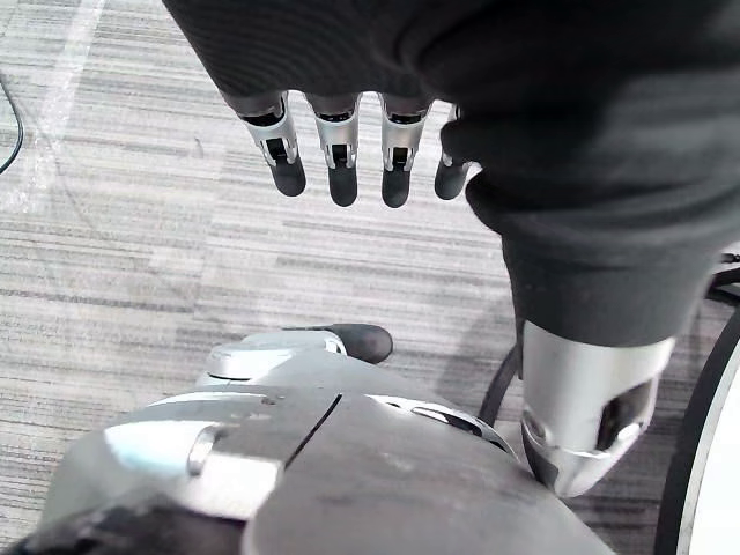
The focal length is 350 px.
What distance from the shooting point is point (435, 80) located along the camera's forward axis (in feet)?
0.203

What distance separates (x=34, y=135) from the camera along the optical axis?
0.588 m

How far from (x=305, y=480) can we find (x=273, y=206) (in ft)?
1.746

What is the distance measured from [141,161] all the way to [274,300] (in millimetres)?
330

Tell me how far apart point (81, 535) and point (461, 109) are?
0.149 metres

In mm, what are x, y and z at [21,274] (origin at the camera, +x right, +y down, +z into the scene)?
(-564, -22, 545)

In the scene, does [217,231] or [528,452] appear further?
[217,231]

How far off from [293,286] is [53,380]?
379mm

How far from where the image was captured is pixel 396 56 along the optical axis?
0.068 metres

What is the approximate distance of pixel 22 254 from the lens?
21.69 inches

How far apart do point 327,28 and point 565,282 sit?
68 mm

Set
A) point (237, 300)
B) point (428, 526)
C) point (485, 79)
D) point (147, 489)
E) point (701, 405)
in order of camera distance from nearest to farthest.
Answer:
1. point (485, 79)
2. point (428, 526)
3. point (147, 489)
4. point (701, 405)
5. point (237, 300)

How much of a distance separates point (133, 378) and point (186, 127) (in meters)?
0.419

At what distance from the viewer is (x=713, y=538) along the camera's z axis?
0.208 m

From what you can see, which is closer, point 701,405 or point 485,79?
point 485,79

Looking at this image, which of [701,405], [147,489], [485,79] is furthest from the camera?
[701,405]

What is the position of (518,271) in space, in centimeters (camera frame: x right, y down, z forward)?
(2.7, -0.3, 6.9)

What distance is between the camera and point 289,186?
180 mm

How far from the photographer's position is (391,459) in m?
0.118

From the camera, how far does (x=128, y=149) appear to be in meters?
0.589

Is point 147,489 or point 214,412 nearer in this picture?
point 147,489

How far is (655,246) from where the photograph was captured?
0.054m

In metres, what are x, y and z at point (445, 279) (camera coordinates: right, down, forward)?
(0.107, -0.016, 0.571)
